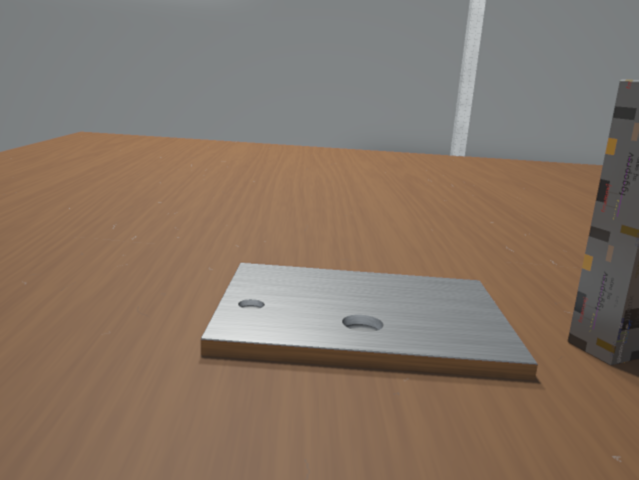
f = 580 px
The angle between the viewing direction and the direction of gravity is 74°.
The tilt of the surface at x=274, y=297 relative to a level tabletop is 0°.
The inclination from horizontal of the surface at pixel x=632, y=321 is 90°.
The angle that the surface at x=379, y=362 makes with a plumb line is 0°.
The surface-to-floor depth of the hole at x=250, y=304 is 4 mm.
